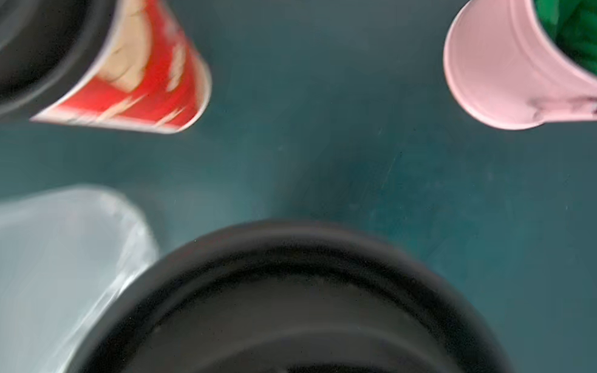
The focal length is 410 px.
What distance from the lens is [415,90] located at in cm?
28.9

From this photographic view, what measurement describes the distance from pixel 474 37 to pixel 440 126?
0.065m

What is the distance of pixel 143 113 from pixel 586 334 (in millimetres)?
312

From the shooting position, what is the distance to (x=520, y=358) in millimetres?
289

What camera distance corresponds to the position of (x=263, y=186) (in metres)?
0.292

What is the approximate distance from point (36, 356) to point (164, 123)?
0.638ft

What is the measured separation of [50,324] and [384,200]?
0.841 feet

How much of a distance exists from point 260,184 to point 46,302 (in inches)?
6.98

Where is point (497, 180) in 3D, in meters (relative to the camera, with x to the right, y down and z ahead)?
(0.136, -0.005, 0.288)

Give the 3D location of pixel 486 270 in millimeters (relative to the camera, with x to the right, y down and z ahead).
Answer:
(128, 53, 289)

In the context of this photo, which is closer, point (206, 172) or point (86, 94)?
point (86, 94)

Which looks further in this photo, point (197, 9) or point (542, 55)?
point (197, 9)

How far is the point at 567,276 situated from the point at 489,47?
16.4 centimetres

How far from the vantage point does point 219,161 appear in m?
0.292

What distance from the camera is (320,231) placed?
0.244 ft

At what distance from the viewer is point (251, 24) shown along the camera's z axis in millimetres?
291

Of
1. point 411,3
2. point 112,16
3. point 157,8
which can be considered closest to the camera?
point 112,16

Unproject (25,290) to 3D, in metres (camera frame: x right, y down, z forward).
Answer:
(-0.201, 0.071, 0.295)

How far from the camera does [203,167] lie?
0.292 m

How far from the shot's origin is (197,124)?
0.292m

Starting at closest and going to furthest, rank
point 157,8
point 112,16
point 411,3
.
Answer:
point 112,16 < point 157,8 < point 411,3

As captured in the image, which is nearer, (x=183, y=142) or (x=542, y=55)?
(x=542, y=55)

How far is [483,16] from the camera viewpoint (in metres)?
0.226
